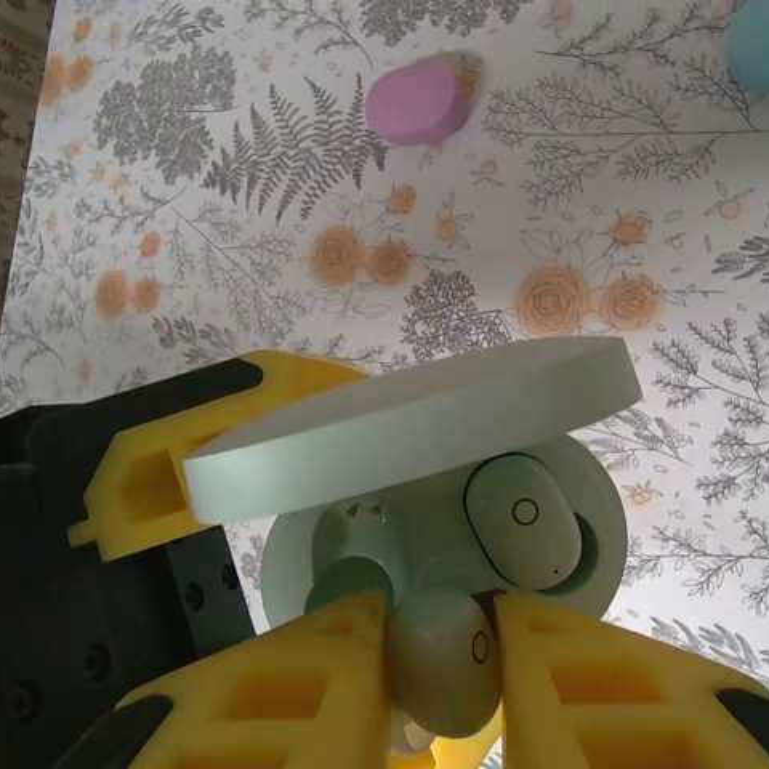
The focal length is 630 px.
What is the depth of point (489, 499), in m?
0.095
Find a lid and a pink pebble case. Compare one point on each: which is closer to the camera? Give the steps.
Lid: pixel (414, 425), depth ≈ 6.3 cm
Pink pebble case: pixel (417, 100), depth ≈ 35.6 cm
Comparison: 6.3 < 35.6
Answer: lid
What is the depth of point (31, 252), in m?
0.549
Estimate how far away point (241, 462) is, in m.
0.066
